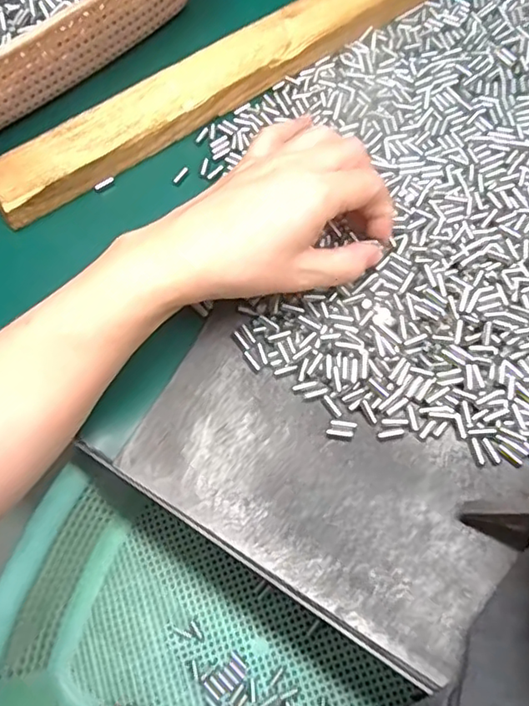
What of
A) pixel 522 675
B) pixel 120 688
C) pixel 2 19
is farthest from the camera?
pixel 120 688

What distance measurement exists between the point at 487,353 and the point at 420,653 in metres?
0.144

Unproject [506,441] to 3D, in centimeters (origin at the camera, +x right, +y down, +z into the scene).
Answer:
(11.6, 4.1, 29.6)

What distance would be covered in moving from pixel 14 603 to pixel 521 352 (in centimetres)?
32.1

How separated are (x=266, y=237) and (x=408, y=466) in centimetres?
13.3

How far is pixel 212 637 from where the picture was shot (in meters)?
0.413

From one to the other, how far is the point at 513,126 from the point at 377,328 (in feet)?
0.566

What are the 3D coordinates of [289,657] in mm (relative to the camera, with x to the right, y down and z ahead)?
(16, 195, 407)

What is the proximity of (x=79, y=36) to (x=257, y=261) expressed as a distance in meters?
0.220

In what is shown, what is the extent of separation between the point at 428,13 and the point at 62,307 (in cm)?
32.8

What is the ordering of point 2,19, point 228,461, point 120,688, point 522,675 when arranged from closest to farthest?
point 522,675, point 228,461, point 2,19, point 120,688

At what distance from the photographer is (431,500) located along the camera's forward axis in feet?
0.965

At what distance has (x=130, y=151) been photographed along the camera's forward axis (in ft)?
1.195

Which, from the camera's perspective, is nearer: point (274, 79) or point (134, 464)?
point (134, 464)

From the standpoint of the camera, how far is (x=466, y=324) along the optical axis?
312mm

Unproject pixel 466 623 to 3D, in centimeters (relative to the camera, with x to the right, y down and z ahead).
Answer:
(8.8, 11.6, 27.5)

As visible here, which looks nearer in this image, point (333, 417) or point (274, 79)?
point (333, 417)

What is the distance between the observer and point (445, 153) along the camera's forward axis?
0.361 meters

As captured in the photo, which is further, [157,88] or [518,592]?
[157,88]

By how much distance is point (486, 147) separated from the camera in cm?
36.2

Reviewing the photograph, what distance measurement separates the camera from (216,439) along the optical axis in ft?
1.012

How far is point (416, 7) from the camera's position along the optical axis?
40.2 cm

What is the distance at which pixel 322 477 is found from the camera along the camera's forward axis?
0.301 metres
